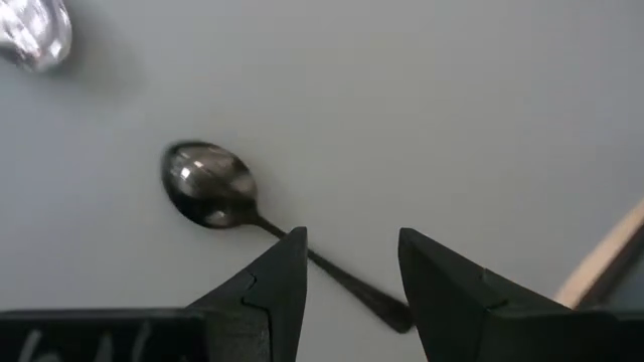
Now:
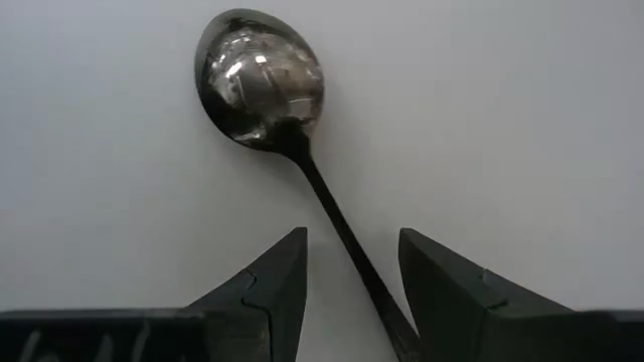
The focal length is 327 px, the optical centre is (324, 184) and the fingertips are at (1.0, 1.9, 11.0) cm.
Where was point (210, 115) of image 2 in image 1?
[182, 211]
